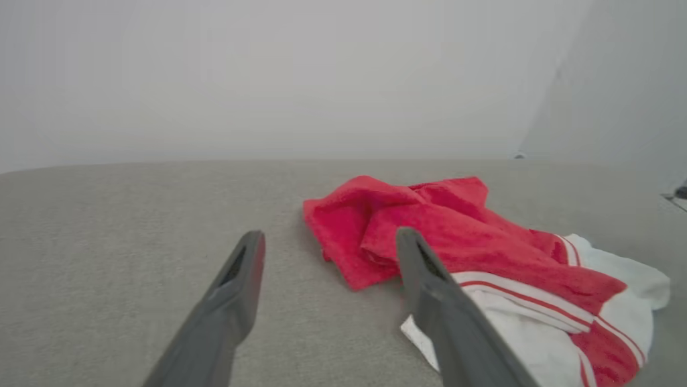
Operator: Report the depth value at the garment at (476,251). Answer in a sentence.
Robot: I'd say 0.275 meters.
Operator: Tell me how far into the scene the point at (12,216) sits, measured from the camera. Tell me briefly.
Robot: About 0.316 meters.
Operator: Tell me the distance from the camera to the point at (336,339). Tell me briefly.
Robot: 0.252 meters from the camera.
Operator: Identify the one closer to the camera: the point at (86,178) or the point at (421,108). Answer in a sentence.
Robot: It's the point at (86,178).
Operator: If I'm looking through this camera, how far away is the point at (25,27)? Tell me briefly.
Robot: 0.388 meters, roughly.
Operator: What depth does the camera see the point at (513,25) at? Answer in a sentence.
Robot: The camera is 0.648 meters from the point at (513,25).
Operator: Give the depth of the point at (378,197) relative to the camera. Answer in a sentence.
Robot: That's 0.289 meters.
